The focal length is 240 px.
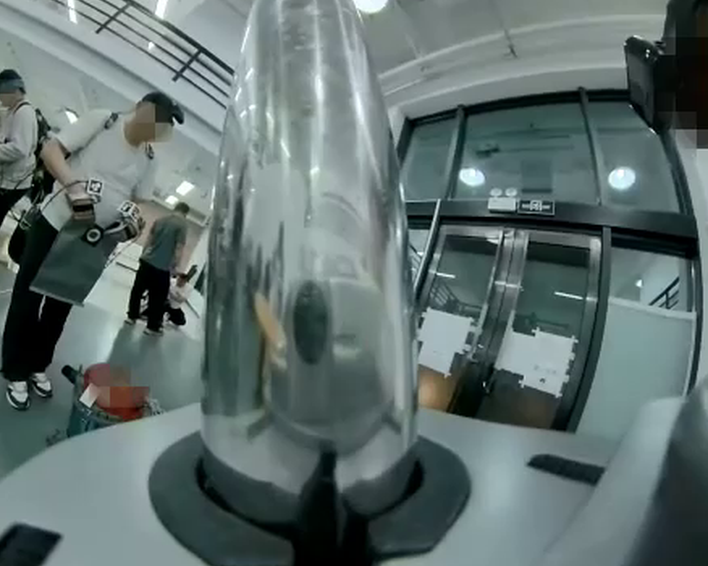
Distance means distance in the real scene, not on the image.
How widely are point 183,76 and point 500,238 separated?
170.49 inches

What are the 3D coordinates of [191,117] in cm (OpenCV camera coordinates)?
(-192.4, -207.8, 220.9)

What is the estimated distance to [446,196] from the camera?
9.728 ft

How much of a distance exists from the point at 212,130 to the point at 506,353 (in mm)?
4069

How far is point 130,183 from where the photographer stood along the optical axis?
852 mm

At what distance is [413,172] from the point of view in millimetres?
3606

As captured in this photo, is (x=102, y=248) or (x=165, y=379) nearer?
(x=102, y=248)

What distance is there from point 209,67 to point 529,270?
15.117 feet

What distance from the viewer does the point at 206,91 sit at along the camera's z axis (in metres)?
2.395

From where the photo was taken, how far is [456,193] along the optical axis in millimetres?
3015

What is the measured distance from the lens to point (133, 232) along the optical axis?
84.1 centimetres

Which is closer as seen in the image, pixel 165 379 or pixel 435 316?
pixel 165 379

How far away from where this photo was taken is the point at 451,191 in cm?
302.1

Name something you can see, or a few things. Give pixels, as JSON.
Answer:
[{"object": "tube", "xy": [307, 262]}]

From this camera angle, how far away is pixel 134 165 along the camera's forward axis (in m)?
0.847

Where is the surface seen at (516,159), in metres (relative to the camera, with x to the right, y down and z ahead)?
(2.066, -1.466, 2.660)

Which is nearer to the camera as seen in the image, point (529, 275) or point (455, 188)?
point (529, 275)

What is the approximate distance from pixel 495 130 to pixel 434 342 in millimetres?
2953
